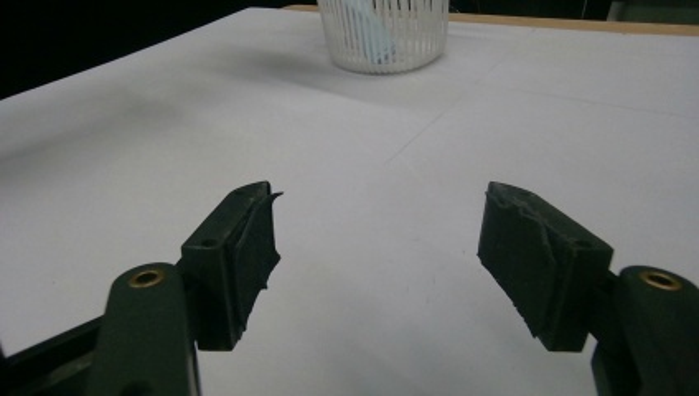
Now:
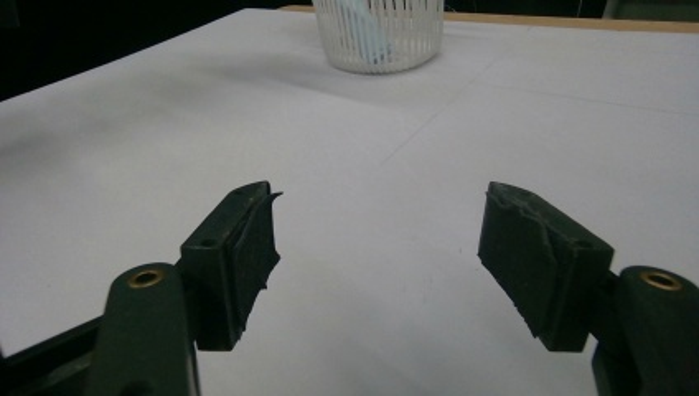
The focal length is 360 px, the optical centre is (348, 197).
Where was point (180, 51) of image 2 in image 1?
[183, 50]
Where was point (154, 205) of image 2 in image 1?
[155, 203]
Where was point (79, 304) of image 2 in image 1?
[80, 301]
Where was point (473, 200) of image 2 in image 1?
[477, 201]
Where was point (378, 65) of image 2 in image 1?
[382, 65]
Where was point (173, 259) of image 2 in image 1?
[174, 259]
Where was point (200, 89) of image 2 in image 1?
[203, 88]
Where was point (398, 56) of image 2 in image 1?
[402, 57]
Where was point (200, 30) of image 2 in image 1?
[203, 29]
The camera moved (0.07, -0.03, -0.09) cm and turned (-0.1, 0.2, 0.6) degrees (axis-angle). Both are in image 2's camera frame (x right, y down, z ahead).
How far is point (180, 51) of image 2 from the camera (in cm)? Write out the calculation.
In image 1: (183, 50)
Lens distortion: small
With the camera's turn undone = (183, 50) rotated by (0.1, -0.2, -0.6) degrees = (180, 51)
Shift in x = 180 - 180 = 0 px, too small to triangulate
Estimated depth ≈ 50.1 cm
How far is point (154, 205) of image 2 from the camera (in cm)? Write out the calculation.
In image 1: (155, 203)
Lens distortion: small
With the camera's turn undone = (155, 203) rotated by (0.1, -0.2, -0.6) degrees = (153, 204)
Shift in x = 153 - 154 = -1 px, too small to triangulate
Estimated depth ≈ 24.1 cm
